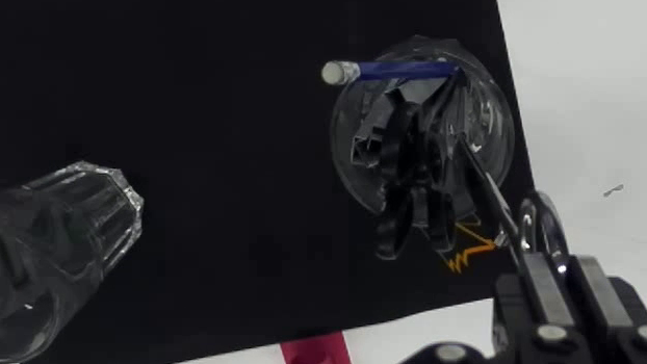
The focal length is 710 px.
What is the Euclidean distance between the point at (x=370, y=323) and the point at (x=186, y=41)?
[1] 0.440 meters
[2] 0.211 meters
[2]
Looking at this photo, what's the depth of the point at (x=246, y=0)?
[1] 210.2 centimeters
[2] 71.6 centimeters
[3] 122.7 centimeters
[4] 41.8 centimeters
[4]
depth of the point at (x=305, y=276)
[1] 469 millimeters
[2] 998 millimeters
[1]
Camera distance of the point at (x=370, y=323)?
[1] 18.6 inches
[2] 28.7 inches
[1]
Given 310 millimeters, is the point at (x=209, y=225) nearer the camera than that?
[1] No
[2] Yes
[1]
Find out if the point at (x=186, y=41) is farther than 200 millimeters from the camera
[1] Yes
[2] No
[1]
